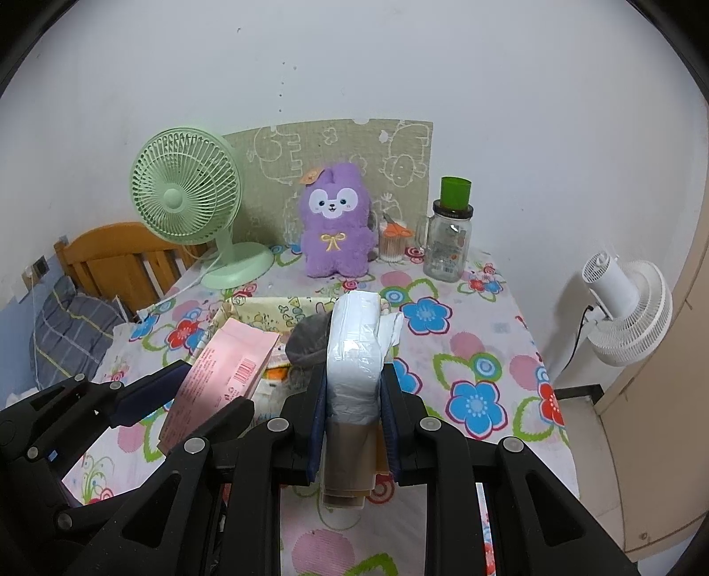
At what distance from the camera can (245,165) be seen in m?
0.522

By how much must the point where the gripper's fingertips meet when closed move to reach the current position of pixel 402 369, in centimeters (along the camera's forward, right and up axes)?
(21.4, 6.4, -4.9)

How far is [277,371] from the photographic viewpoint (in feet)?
0.928

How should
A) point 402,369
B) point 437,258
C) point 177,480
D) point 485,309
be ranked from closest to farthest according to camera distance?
point 177,480 → point 402,369 → point 485,309 → point 437,258

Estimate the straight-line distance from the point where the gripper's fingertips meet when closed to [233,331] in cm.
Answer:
7.5

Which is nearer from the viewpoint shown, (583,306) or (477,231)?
(477,231)

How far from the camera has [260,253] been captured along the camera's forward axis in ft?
1.861

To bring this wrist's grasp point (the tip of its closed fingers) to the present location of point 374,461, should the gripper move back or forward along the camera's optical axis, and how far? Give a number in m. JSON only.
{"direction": "back", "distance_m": 0.027}

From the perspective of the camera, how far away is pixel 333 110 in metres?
0.440

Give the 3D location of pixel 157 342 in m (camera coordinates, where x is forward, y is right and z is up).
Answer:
(0.388, -0.343, -0.069)

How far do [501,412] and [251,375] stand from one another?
293 mm

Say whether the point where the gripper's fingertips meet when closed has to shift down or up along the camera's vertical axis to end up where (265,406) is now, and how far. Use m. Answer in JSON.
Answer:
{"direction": "down", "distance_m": 0.072}

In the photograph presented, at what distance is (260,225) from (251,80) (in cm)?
35.1

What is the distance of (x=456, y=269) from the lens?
46.5 cm

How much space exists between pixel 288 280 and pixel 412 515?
0.443 meters

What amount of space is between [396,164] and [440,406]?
1.483 feet

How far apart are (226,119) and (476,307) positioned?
2.087 ft

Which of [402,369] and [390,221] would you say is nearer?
[402,369]

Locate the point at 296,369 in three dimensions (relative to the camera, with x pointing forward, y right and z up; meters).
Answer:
(0.261, -0.056, -0.066)

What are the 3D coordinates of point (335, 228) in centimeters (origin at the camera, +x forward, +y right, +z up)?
(47.4, -3.1, 13.3)

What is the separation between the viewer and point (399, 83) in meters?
0.389

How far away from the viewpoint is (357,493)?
0.308 feet

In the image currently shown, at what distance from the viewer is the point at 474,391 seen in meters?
0.306

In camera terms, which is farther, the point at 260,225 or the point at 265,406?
the point at 260,225

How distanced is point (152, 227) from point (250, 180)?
0.249 meters

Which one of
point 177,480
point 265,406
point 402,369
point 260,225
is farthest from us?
point 260,225

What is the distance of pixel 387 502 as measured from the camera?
212 mm
